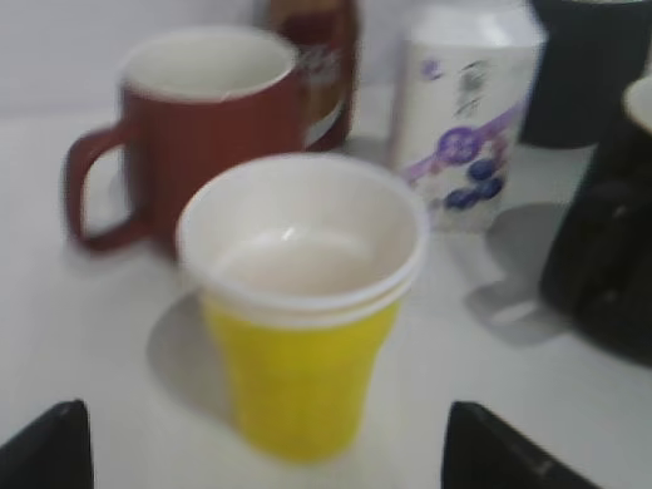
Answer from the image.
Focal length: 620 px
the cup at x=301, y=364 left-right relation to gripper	right
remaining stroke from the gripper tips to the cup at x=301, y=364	0.050 metres
